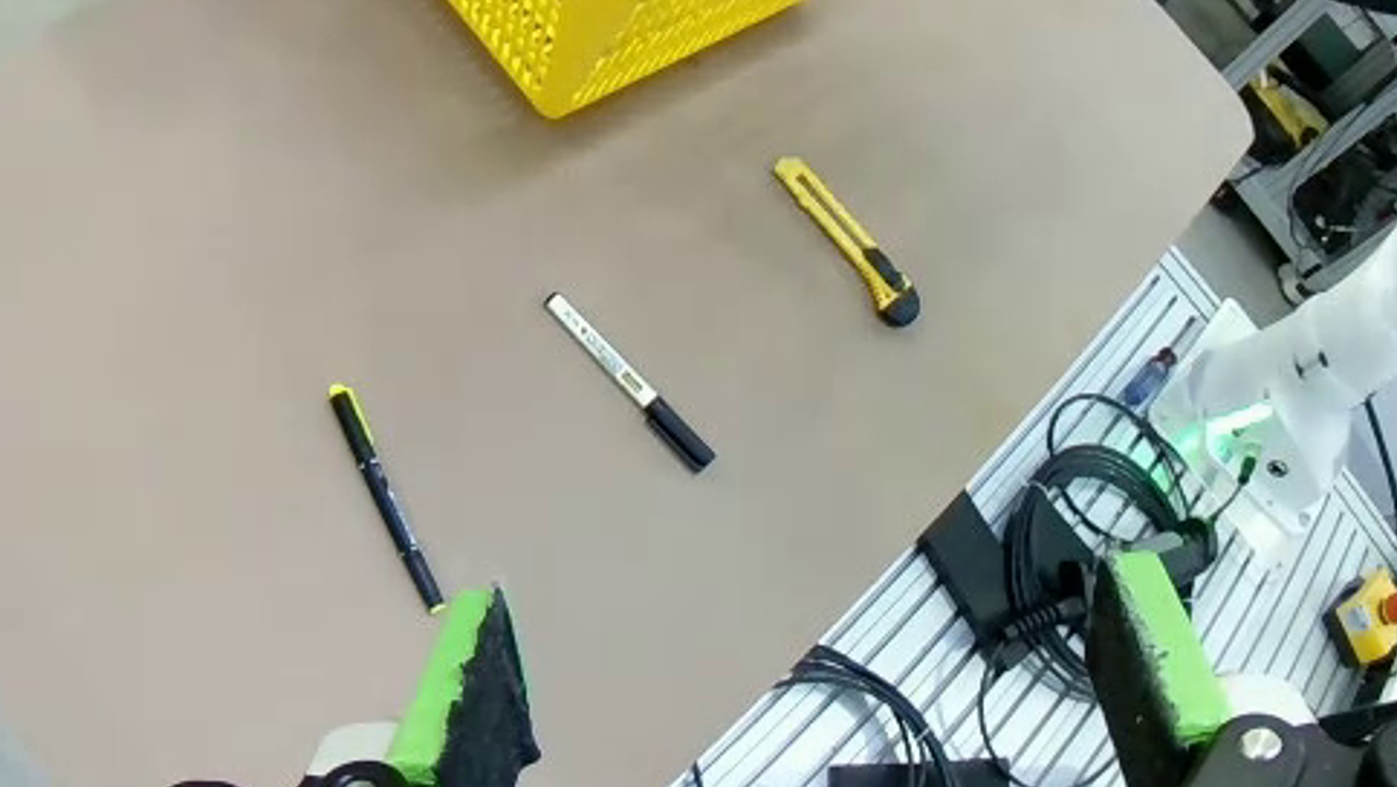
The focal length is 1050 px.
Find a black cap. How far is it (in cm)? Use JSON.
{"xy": [681, 435], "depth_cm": 60.6}
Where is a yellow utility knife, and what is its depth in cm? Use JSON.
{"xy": [848, 241], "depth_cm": 72.5}
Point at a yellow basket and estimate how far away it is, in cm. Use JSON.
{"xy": [527, 33], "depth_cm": 62.0}
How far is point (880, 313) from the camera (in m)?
0.711
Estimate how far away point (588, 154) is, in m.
0.685
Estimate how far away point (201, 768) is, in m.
0.424
